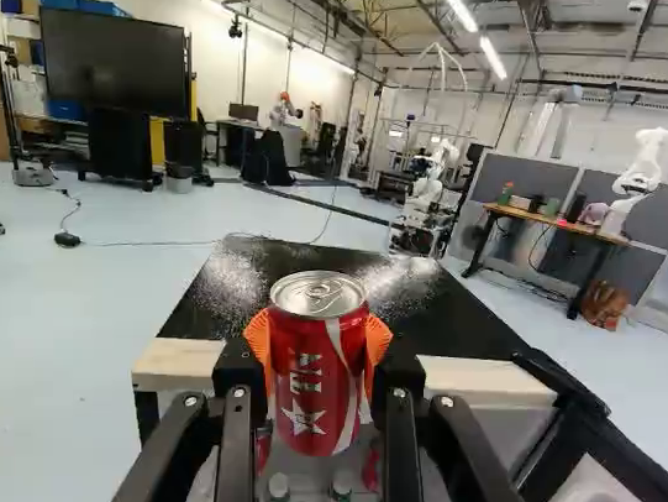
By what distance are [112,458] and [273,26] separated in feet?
26.52

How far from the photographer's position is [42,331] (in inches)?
48.71

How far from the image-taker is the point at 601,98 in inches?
258.30

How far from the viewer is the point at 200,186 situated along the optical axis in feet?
15.36

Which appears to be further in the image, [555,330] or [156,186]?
[156,186]

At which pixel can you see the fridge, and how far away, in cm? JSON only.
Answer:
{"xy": [248, 286], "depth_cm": 46.6}

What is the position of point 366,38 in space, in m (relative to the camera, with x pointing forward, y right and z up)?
(8.023, 0.818, 5.431)

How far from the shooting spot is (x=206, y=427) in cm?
11.1

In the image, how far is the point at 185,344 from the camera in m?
0.31

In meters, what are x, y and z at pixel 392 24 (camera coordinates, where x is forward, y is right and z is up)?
(7.274, 1.342, 5.250)

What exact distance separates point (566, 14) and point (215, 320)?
891.9 centimetres

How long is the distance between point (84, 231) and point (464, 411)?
9.971 feet

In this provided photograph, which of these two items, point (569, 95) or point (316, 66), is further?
point (316, 66)

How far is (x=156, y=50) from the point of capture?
10.074ft

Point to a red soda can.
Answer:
(320, 377)

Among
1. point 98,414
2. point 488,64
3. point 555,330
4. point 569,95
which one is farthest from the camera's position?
point 488,64

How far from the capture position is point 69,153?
4.27m

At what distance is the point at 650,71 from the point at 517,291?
6814mm

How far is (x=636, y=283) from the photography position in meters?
2.75
